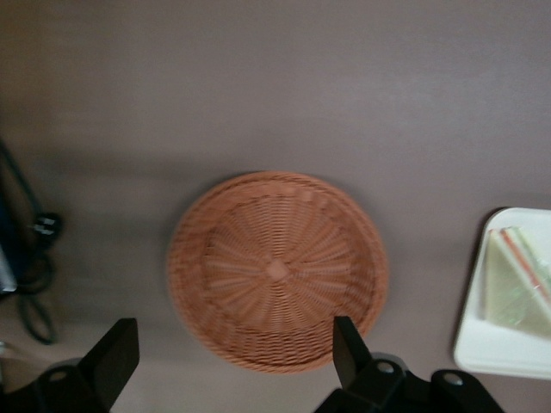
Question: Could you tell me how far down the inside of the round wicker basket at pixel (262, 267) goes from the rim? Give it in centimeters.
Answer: About 4.2 cm

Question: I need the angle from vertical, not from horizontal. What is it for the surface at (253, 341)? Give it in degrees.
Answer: About 44°

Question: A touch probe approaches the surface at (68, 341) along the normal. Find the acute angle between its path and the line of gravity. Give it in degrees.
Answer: About 0°

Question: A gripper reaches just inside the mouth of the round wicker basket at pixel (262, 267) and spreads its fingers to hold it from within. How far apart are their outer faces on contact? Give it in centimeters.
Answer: About 27.6 cm

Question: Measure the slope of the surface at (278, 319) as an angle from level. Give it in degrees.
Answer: About 5°

